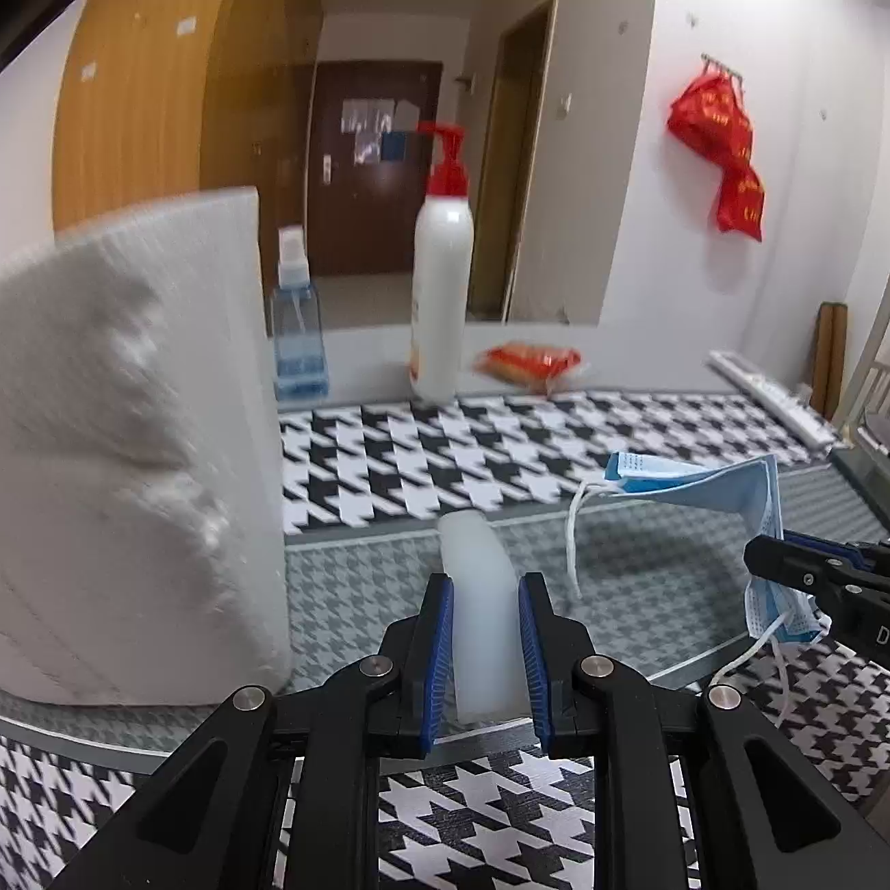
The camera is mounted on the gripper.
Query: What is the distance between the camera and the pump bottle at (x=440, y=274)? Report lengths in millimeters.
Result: 243mm.
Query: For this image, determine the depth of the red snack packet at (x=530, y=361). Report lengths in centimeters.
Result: 33.6cm.
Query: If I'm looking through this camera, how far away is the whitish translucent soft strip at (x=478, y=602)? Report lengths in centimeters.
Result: 12.5cm.
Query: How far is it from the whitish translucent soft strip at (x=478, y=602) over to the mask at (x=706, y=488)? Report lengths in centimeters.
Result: 12.4cm.
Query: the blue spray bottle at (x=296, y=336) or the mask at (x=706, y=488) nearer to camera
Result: The mask.
